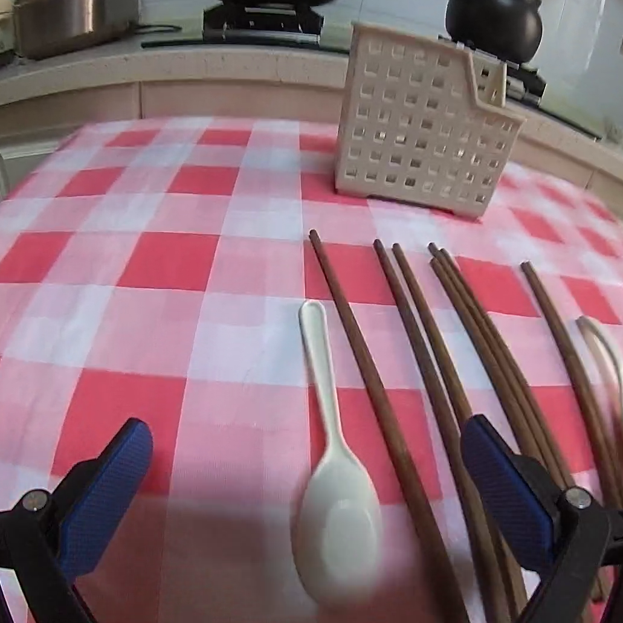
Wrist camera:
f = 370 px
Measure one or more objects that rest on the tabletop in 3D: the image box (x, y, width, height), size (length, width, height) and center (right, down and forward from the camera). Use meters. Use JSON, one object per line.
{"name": "white spoon", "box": [294, 301, 89, 305], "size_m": [0.147, 0.029, 0.020], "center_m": [0.009, 0.046, 0.148]}

